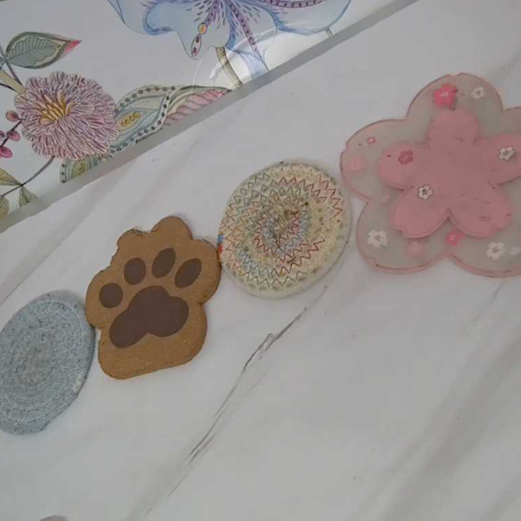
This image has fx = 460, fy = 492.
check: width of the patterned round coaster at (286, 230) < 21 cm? Yes
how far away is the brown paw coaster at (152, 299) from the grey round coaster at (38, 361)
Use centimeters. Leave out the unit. 11.1
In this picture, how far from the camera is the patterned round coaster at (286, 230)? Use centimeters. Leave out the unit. 33.9
